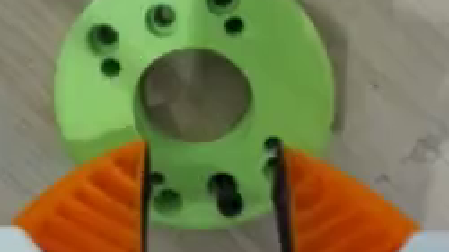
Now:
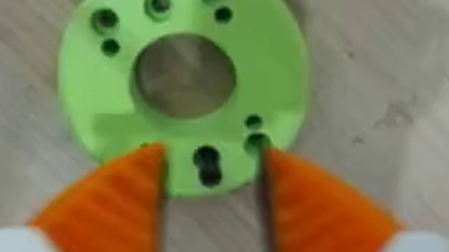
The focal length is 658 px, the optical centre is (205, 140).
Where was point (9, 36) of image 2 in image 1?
[0, 67]
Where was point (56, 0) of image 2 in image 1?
[51, 26]
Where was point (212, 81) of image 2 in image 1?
[226, 108]
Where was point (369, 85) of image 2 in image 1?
[394, 117]
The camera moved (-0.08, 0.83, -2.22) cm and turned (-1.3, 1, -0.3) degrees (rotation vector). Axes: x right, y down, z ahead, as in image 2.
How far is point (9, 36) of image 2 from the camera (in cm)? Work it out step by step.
Match in image 1: (0, 67)
Lens distortion: small
Without the rotation = (0, 67) rotated by (1.3, -1, 0.3) degrees = (-13, 50)
Disparity in x = -13 − 9 = -22 px
Pixels from centre = -13 − 205 = -218 px
Depth = (focal length × move right − pixels from centre × move ahead) ÷ disparity = (658 × (-0.08) − (-218) × (-2.22)) ÷ (-22) = (-52.64 − 483.96) ÷ (-22) = -536.6 ÷ (-22) = 24.4 cm
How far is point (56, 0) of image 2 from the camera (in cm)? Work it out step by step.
Match in image 1: (51, 26)
Lens distortion: small
Without the rotation = (51, 26) rotated by (1.3, -1, 0.3) degrees = (39, 9)
Disparity in x = 39 − 56 = -17 px
Pixels from centre = 39 − 205 = -166 px
Depth = (focal length × move right − pixels from centre × move ahead) ÷ disparity = (658 × (-0.08) − (-166) × (-2.22)) ÷ (-17) = (-52.64 − 368.52) ÷ (-17) = -421.16 ÷ (-17) = 24.8 cm
